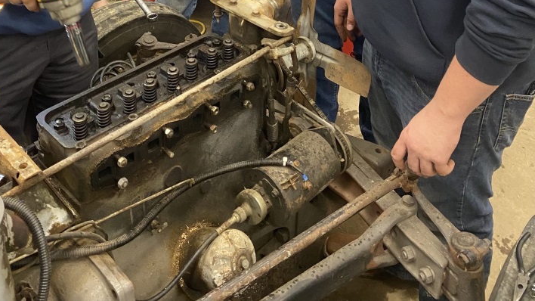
How far is the rusty metal rod located at <143, 118> from where the picture was taken? Answer in feet. Roughly is fine.
=> 6ft
Can you tell how far the hose located at <155, 212> is from the camera? Answer in feet. Roughly is fine.
=> 6ft
Would the hose located at <155, 212> go between two walls 0.03ft apart?
=> Nope
